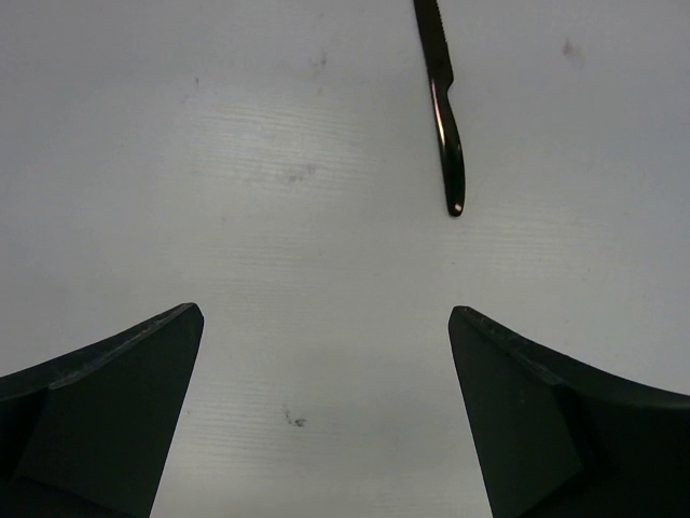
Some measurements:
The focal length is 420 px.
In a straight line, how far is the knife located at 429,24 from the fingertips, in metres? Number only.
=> 0.268
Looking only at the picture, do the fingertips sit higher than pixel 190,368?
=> yes
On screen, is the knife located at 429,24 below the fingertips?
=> no
